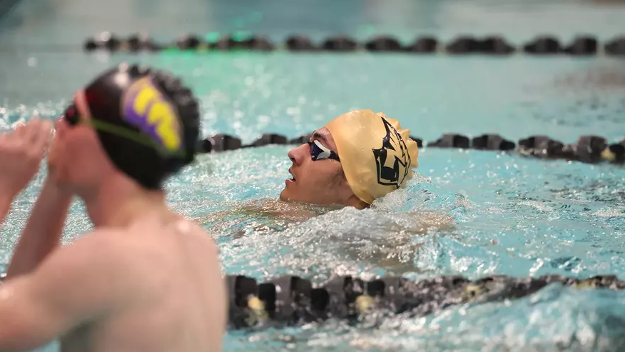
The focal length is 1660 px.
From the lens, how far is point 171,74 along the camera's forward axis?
3832 millimetres

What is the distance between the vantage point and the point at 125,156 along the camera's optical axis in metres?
3.50

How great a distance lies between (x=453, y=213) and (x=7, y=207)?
5237mm

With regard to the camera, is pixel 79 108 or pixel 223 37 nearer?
pixel 79 108

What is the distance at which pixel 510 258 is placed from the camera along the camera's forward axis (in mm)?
7852

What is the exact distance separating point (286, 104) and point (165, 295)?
12.3 metres

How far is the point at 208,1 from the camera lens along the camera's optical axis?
1057 inches

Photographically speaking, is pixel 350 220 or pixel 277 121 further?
pixel 277 121

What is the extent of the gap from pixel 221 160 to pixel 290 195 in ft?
10.9

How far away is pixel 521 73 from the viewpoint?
58.8 feet

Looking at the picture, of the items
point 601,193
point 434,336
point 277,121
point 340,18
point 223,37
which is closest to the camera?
point 434,336

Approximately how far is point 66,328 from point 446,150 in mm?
9329

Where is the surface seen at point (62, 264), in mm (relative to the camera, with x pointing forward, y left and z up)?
(3197, 481, -170)

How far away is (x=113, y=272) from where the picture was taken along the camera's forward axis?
128 inches

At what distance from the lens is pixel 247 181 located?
10.6 m

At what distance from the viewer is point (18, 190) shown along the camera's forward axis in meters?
4.01

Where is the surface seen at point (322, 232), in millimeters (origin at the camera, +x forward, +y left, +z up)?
(7766, -48, -263)

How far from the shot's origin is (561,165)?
38.6 feet

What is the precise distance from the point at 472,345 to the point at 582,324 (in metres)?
0.48

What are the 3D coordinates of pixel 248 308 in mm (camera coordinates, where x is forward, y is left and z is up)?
(6469, 249, -514)

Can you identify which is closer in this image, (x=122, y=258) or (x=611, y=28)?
(x=122, y=258)

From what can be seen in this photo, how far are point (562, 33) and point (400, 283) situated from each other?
616 inches

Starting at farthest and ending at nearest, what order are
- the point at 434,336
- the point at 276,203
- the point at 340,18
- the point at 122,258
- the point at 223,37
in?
the point at 340,18
the point at 223,37
the point at 276,203
the point at 434,336
the point at 122,258
